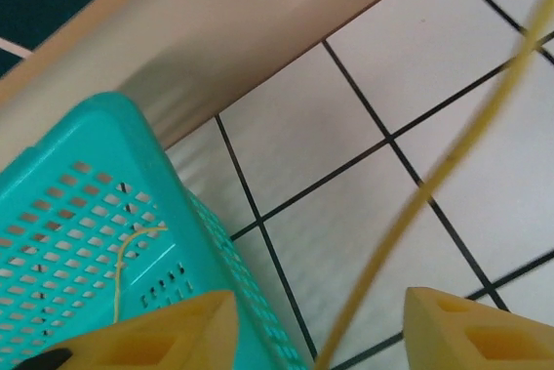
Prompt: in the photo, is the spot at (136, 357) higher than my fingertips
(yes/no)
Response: no

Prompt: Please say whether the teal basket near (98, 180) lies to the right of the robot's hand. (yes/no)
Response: no

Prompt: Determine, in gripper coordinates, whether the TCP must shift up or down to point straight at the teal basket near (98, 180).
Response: down

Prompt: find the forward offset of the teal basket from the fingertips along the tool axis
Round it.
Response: roughly 12 cm

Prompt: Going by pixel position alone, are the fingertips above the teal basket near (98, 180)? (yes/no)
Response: no

